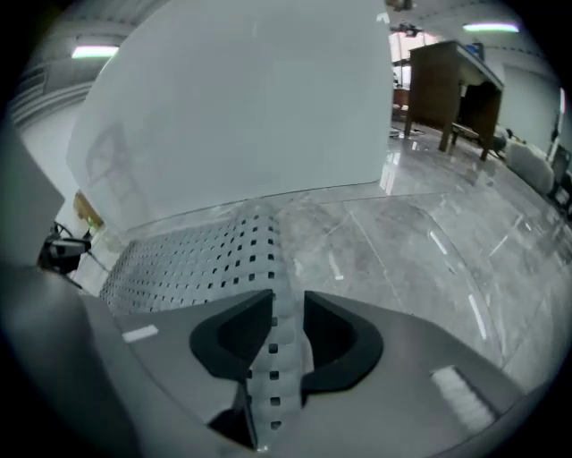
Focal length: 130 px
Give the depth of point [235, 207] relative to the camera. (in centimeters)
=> ~35.1 cm
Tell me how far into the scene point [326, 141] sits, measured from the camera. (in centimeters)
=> ~26.0 cm
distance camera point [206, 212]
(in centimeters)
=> ~37.1 cm
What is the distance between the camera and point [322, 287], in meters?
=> ~0.155 m
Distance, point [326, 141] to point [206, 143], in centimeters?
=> ~27.4 cm
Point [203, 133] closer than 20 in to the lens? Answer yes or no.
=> Yes
